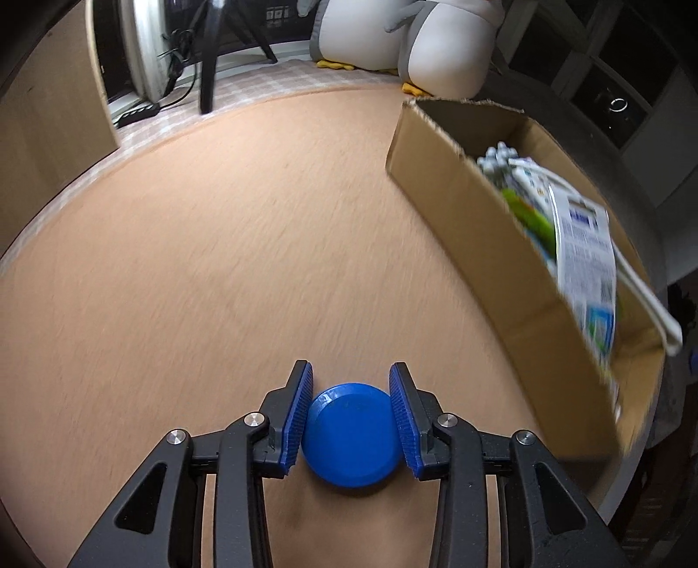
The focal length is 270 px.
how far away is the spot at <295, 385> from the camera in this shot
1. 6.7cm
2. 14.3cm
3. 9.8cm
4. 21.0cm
3
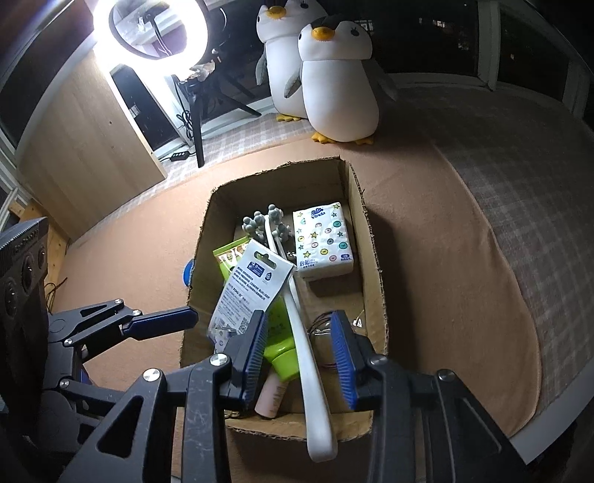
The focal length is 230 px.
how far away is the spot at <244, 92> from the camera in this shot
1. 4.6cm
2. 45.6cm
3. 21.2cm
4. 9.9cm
2
